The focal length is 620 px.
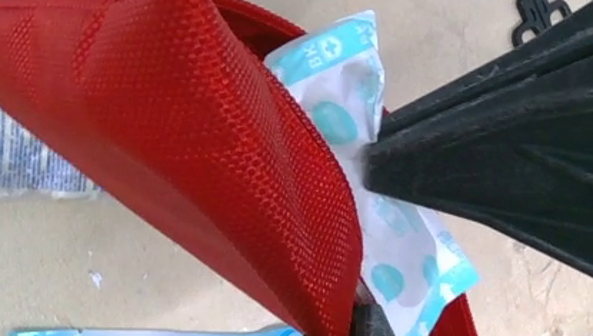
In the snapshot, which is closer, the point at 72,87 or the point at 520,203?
the point at 72,87

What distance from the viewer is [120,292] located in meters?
0.316

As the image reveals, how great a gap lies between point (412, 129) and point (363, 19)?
0.98 inches

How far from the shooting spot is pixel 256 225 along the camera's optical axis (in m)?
0.091

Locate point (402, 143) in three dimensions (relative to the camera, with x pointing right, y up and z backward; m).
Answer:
(0.022, 0.005, -0.125)

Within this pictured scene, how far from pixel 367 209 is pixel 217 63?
0.069m

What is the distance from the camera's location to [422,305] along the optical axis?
0.501 ft

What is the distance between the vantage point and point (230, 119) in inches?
3.25

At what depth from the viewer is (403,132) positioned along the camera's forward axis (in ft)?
0.418

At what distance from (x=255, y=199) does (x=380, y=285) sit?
66 mm

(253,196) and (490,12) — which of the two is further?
(490,12)

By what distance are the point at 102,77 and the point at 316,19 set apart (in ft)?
0.967

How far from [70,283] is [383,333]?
0.225m

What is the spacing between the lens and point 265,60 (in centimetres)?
12.6

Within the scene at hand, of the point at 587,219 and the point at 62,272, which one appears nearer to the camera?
the point at 587,219

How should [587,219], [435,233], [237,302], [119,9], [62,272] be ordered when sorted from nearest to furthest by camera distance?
[119,9] → [587,219] → [435,233] → [62,272] → [237,302]

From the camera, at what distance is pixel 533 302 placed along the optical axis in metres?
0.421

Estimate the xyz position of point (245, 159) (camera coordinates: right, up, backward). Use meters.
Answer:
(-0.007, 0.001, -0.086)

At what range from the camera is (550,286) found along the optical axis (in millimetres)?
428

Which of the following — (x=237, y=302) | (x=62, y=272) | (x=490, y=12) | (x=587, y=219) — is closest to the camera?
(x=587, y=219)

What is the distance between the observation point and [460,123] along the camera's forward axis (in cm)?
11.7

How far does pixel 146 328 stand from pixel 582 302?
318 mm

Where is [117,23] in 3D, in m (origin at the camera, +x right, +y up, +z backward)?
(-0.022, 0.018, -0.081)
